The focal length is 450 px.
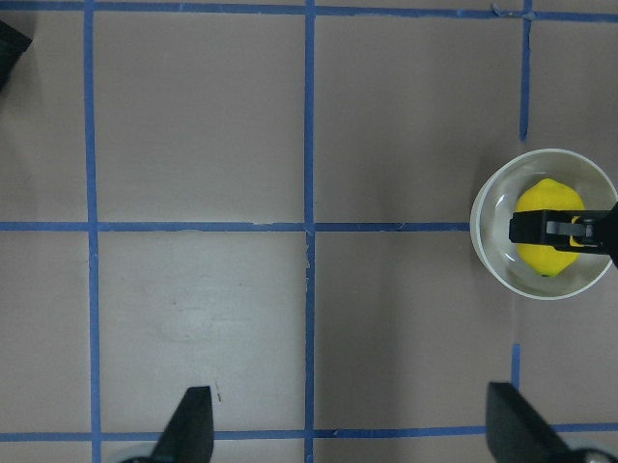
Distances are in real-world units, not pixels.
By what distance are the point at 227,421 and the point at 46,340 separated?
0.220m

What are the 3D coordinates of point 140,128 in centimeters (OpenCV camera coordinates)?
(-18.7, -11.4, 48.9)

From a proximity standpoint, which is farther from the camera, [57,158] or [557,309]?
[557,309]

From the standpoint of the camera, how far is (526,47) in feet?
1.651

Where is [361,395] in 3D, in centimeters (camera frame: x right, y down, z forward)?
(5.8, 18.7, 51.6)

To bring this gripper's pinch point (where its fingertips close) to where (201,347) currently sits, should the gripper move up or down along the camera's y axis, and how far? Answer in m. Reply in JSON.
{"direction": "down", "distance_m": 0.072}

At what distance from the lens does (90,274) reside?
0.495 m

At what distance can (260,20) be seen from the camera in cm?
48.8

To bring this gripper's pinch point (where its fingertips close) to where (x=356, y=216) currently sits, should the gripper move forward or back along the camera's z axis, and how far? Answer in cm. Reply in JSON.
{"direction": "forward", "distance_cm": 34.3}

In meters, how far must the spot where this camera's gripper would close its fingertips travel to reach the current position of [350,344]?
0.360

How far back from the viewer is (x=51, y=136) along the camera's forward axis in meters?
0.485

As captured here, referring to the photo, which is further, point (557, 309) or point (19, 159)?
point (557, 309)

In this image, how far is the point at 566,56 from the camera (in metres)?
0.504

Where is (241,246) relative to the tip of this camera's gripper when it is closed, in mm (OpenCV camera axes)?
(-90, -43, 340)

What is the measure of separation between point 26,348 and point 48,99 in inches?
10.85

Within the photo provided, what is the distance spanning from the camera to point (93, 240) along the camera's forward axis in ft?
1.618

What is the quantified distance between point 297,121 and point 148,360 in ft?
1.037

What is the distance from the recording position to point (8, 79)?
48.0 centimetres

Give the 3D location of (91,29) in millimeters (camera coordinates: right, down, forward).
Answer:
(-237, -220, 481)

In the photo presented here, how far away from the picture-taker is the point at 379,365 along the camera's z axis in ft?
1.688

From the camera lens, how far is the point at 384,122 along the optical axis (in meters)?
0.499

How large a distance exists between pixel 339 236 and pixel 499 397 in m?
0.373

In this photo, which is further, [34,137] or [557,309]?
[557,309]

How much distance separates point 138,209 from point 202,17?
22.0 centimetres

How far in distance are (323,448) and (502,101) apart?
0.445 m
